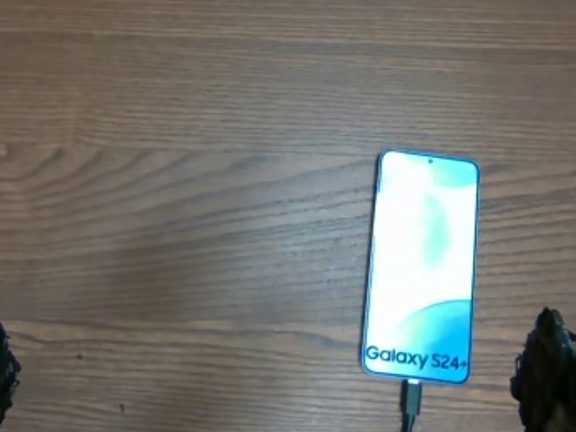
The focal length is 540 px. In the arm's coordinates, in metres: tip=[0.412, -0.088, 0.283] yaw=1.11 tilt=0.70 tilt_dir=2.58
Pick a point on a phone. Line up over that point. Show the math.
Phone: pixel (427, 200)
Spot straight below the gripper: (237, 307)
Offset right in the picture ≈ 0.135 m
Offset up in the picture ≈ 0.076 m
Picture right, in the arm's axes = (cos(yaw), sin(yaw)) = (cos(1.11), sin(1.11)) = (0.445, 0.896)
Picture up, in the arm's axes = (-sin(yaw), cos(yaw)) = (-0.896, 0.445)
Move = offset right * picture right + offset up * picture up = 0.135 * (0.445, 0.896) + 0.076 * (-0.896, 0.445) = (-0.008, 0.155) m
Target = tip + move = (0.412, -0.088) + (-0.008, 0.155) = (0.404, 0.067) m
Length of the move = sqrt((-0.008)^2 + 0.155^2) = 0.155 m
Lined up before moving (within 0.02 m)? 0.155 >= 0.02, so no
